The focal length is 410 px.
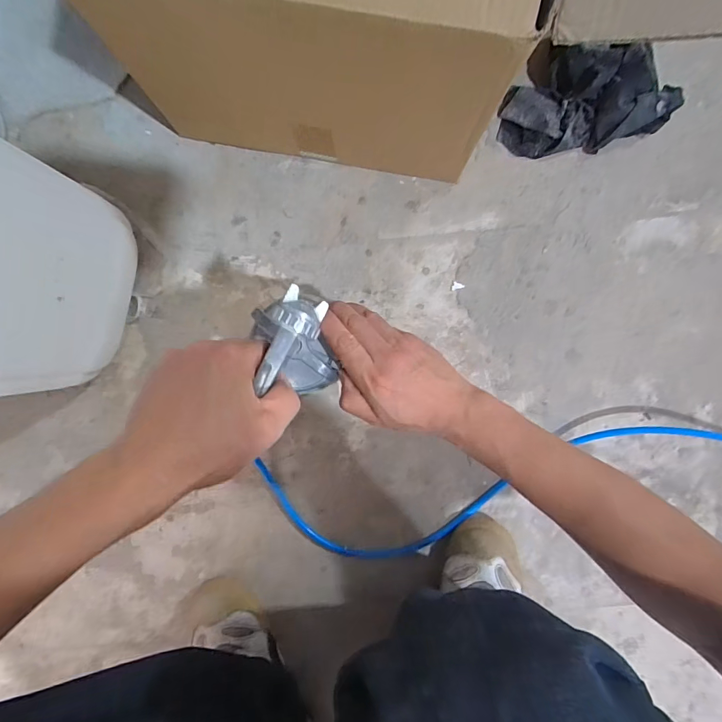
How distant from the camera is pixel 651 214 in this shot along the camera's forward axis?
1.728 ft

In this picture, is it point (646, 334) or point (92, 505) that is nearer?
point (92, 505)

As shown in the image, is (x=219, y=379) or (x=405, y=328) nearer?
(x=219, y=379)

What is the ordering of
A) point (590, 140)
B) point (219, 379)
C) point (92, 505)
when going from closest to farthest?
point (92, 505)
point (219, 379)
point (590, 140)

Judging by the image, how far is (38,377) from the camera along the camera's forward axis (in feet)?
1.344

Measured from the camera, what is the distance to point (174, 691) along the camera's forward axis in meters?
0.337

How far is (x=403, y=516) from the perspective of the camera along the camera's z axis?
53.3 cm

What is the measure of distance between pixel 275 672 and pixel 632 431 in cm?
50.0

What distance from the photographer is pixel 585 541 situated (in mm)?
321

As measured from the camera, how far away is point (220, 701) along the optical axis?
355 mm

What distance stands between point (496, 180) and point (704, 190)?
272 mm

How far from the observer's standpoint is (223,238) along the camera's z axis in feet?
1.730

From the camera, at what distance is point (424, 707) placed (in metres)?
0.154

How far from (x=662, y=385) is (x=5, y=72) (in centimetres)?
94.1

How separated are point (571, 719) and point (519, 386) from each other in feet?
1.368

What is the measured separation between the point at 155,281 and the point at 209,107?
217 mm

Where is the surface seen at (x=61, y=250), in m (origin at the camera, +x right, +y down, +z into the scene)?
(-0.282, -0.104, 0.385)

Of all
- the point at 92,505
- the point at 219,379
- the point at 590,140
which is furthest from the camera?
the point at 590,140

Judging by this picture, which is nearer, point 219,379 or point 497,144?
point 219,379

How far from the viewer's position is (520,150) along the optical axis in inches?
20.78

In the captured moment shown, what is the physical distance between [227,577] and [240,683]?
175 millimetres

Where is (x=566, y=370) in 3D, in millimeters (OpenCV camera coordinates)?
(268, 13, 534)

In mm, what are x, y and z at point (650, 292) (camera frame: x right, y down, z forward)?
(375, -89, 531)
